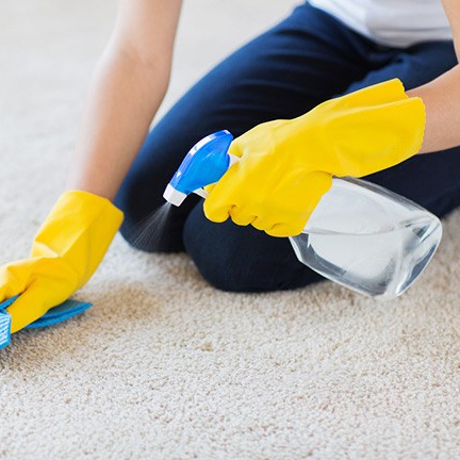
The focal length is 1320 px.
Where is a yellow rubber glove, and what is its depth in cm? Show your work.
Location: (315, 158)
Edges: (204, 213), (422, 102)
Size in pixels = sqrt((422 - 204)^2 + (213 - 102)^2) = 245 px
Actual size ≈ 21.3 cm
Depth = focal length * actual size / size in pixels = 1320 * 21.3 / 245 = 114.8 cm
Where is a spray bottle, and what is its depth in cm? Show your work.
Location: (338, 225)
Edges: (182, 163), (427, 261)
Size in pixels = sqrt((427 - 182)^2 + (261 - 163)^2) = 264 px
Actual size ≈ 26.2 cm
Depth = focal length * actual size / size in pixels = 1320 * 26.2 / 264 = 131.0 cm
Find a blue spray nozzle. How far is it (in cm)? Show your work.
Location: (200, 167)
Edges: (168, 201), (231, 134)
Size in pixels = sqrt((231 - 168)^2 + (201 - 134)^2) = 92 px
Actual size ≈ 7.9 cm
Depth = focal length * actual size / size in pixels = 1320 * 7.9 / 92 = 113.3 cm
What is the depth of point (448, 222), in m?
1.511
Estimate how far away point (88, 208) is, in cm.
133.9
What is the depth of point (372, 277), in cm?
133.2
